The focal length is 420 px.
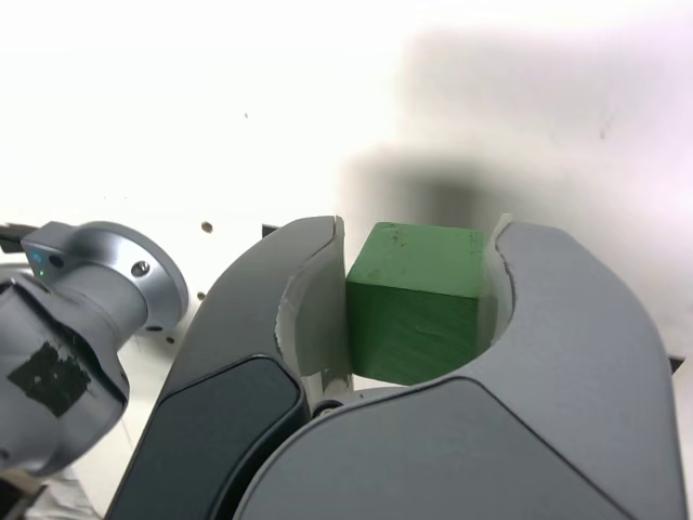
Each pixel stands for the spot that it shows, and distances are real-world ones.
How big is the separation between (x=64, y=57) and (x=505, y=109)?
0.824ft

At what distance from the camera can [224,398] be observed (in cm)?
6.9

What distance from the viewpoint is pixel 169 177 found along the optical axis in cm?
27.7

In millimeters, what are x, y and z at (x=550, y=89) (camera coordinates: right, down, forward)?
(101, -83, 204)

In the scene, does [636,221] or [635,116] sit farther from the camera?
[636,221]

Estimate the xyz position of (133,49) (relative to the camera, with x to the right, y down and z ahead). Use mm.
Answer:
(-117, -118, 234)

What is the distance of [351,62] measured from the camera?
0.22 m

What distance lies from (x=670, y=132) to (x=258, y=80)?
21.1cm

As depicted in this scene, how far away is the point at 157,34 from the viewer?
8.94 inches

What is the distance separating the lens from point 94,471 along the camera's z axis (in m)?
0.56

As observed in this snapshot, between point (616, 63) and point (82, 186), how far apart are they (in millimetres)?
328

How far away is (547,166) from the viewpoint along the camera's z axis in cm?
22.5

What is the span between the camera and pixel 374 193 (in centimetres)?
25.4

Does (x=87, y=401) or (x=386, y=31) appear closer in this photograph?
(x=386, y=31)

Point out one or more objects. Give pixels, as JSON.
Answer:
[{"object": "green cube", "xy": [415, 300]}]

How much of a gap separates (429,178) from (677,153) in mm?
122

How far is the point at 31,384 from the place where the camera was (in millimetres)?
238
